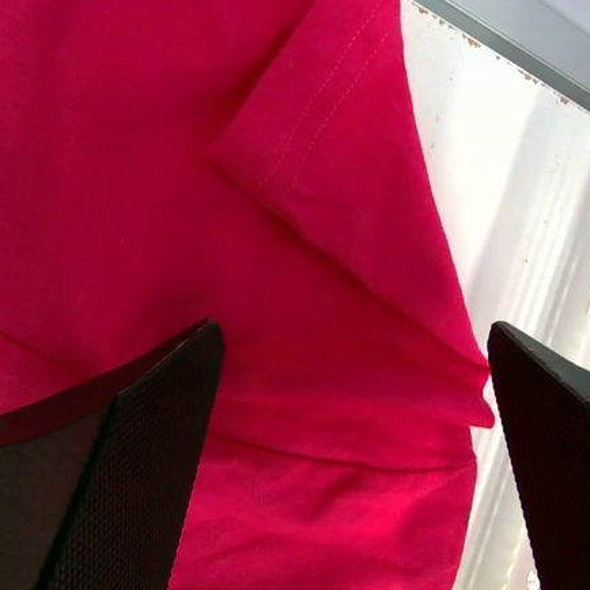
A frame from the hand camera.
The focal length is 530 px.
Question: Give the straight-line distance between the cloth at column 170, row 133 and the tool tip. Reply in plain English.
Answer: Around 2.8 inches, I'd say.

